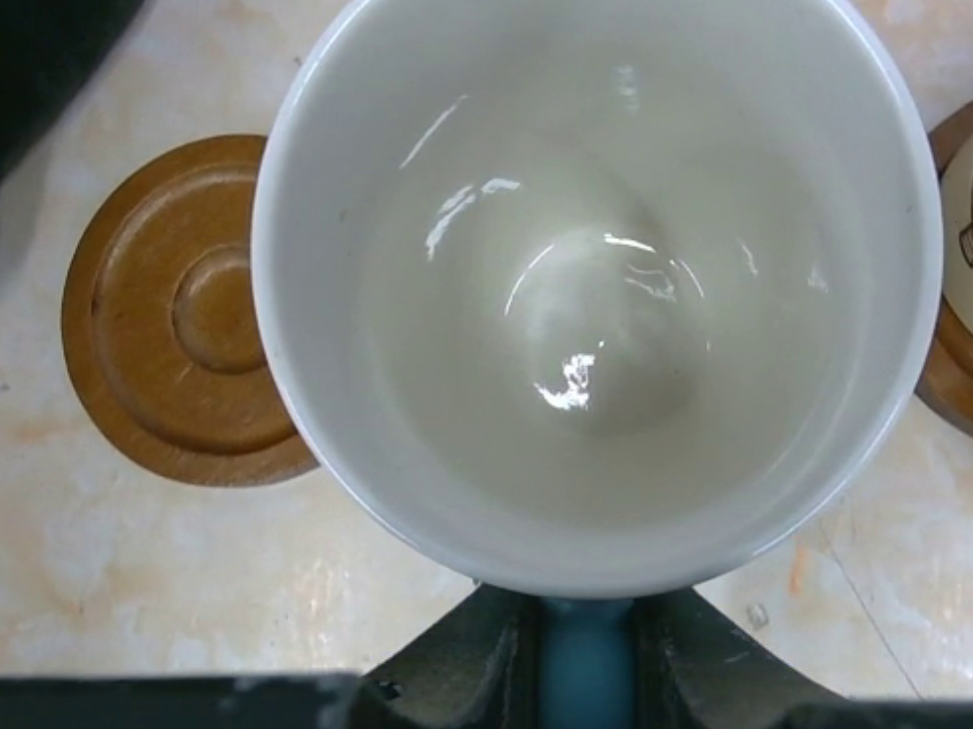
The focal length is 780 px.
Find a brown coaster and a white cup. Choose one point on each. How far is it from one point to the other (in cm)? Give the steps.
Brown coaster: pixel (163, 350), depth ≈ 23.9 cm
White cup: pixel (600, 231), depth ≈ 14.7 cm
Difference in the image plane ≈ 13.4 cm
Depth difference = 23.9 − 14.7 = 9.2 cm
Total distance = √(difference in the image plane² + depth difference²) = √(13.4² + 9.2²) = 16.3 cm
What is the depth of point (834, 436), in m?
0.097
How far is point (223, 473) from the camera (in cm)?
23.1
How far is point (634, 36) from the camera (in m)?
0.110
